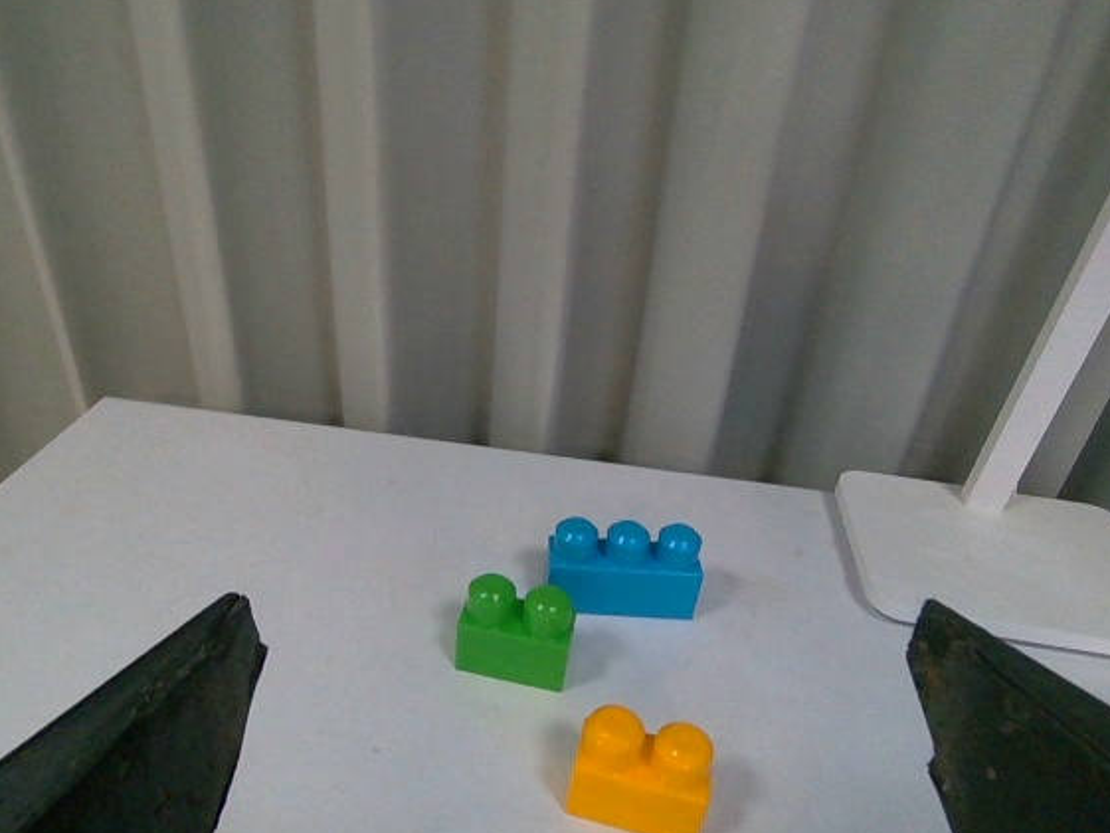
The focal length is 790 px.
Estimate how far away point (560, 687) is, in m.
0.449
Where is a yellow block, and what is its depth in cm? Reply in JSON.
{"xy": [642, 776], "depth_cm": 36.1}
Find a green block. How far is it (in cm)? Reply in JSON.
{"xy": [517, 632], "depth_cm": 43.6}
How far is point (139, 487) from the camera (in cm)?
60.4
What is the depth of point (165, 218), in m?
0.666
